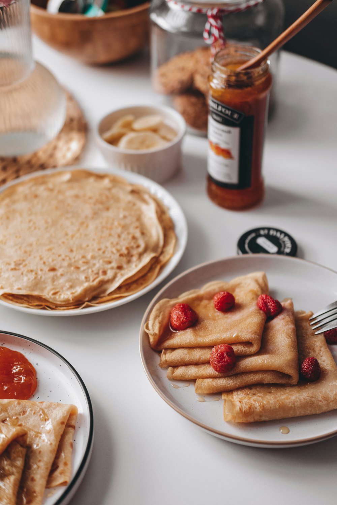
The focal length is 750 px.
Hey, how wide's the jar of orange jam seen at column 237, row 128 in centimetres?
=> 5.0 cm
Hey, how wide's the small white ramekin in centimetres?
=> 8.7 cm
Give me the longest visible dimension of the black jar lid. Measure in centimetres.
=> 5.2 cm
